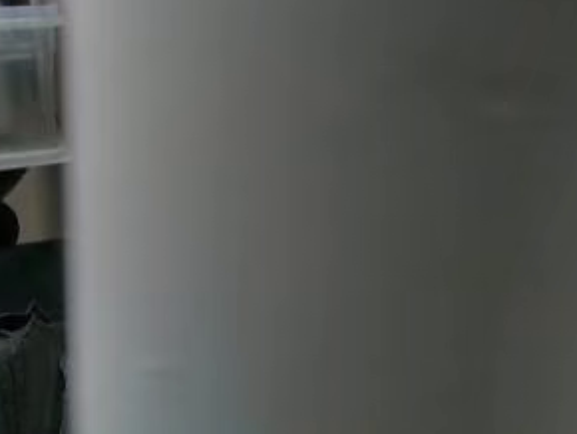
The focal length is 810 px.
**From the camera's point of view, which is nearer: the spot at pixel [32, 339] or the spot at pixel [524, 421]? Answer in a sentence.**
When the spot at pixel [32, 339] and the spot at pixel [524, 421] are compared by distance to the camera, the closer is the spot at pixel [524, 421].

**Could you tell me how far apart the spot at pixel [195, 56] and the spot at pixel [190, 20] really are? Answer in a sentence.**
Taking depth into account, the spot at pixel [195, 56] and the spot at pixel [190, 20] are 2 mm apart.

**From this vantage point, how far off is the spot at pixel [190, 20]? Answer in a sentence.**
In this image, the depth of the spot at pixel [190, 20] is roughly 49 mm.

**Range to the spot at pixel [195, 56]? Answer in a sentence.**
From where the picture was taken, the spot at pixel [195, 56] is about 49 mm away.

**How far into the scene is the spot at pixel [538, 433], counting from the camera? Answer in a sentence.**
The estimated depth of the spot at pixel [538, 433] from the camera is 57 mm.

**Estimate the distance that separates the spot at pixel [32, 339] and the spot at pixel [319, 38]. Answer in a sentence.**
The vector from the spot at pixel [32, 339] to the spot at pixel [319, 38] has a length of 59 mm.

